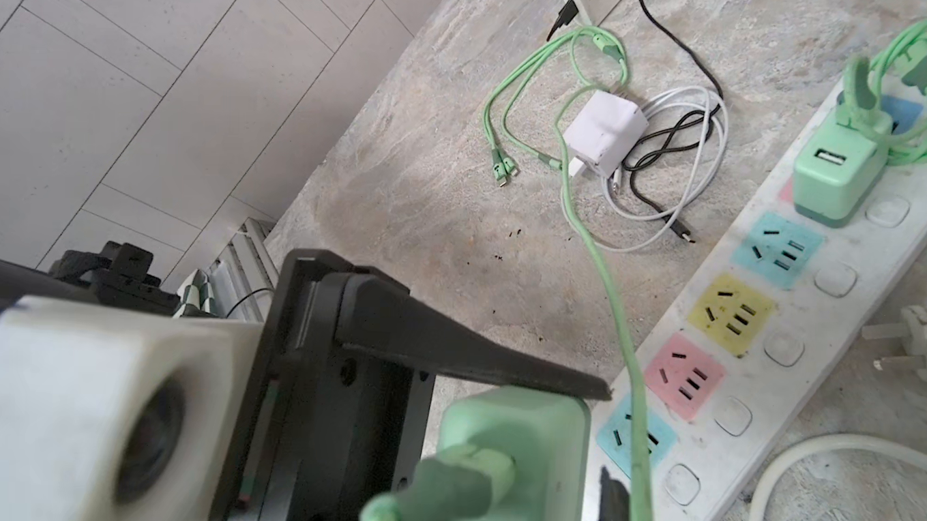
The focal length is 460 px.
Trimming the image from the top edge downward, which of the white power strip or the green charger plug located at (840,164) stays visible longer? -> the white power strip
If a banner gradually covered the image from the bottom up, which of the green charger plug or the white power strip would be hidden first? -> the white power strip
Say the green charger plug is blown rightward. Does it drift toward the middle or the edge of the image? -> the edge
